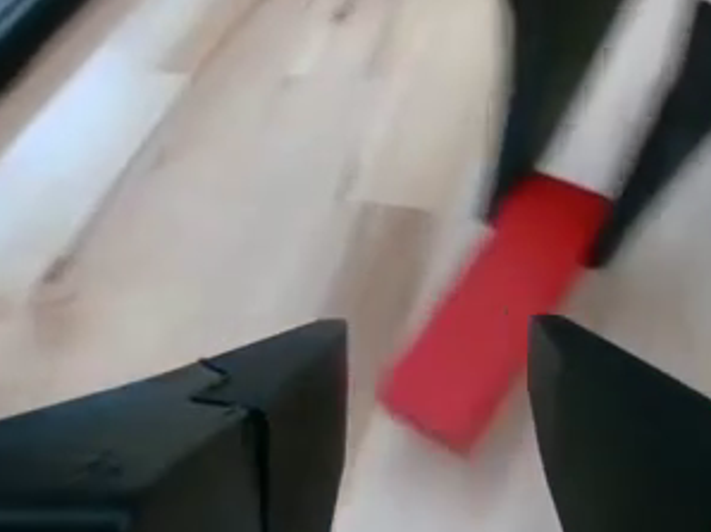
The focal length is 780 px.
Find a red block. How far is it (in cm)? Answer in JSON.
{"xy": [447, 385], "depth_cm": 18.2}
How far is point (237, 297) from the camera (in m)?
0.247
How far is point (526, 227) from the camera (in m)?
0.201
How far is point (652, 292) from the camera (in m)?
0.217
